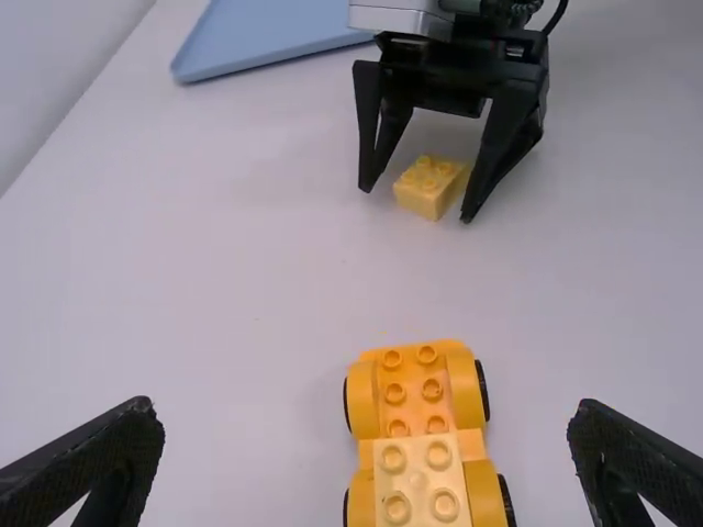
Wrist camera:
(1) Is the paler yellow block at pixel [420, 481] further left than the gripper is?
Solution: No
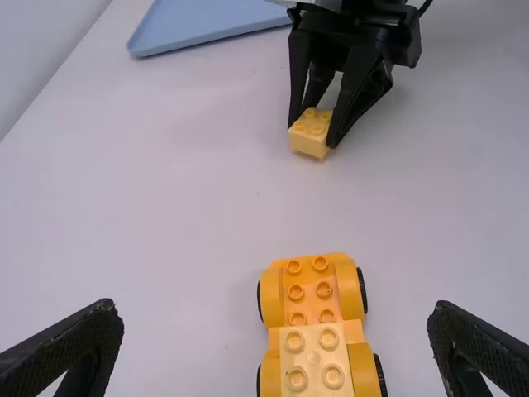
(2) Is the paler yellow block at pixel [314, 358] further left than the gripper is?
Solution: No
